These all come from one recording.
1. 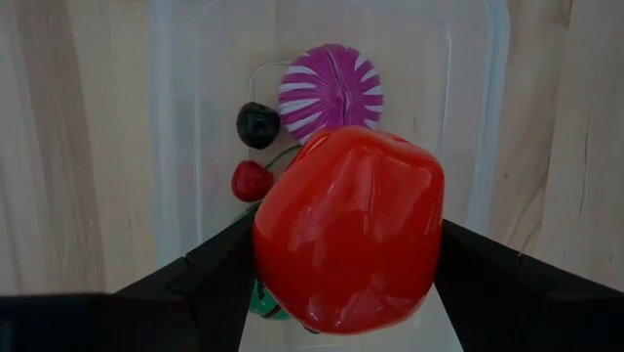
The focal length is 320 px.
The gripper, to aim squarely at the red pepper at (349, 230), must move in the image up.
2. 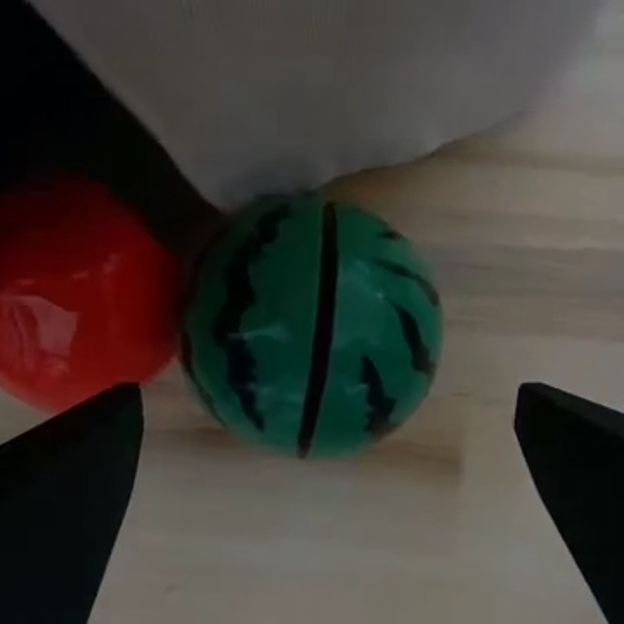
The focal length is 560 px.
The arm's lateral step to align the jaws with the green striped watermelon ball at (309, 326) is 0.5 cm left.
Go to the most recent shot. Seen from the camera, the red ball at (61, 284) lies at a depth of 11.4 cm.
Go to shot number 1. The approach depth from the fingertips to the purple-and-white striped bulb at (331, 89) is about 5.2 cm.
